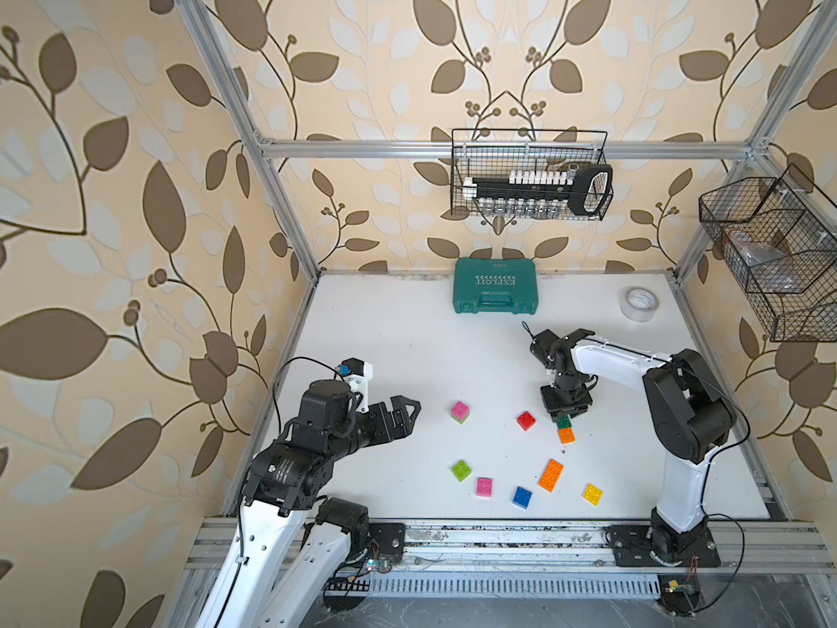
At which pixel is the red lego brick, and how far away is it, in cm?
(526, 420), 90.4 cm
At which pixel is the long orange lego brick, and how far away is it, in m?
(549, 478), 0.832 m
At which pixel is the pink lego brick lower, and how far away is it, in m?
(485, 485), 0.815 m
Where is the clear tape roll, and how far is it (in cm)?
(637, 303), 114.3 cm
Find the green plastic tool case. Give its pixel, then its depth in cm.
(481, 286), 114.1 cm
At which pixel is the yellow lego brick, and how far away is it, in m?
(592, 494), 0.812 m
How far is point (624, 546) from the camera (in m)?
0.749
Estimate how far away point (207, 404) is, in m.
0.796
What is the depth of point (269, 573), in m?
0.427
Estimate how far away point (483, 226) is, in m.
1.125
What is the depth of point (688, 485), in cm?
57.5
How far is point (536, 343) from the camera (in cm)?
83.7
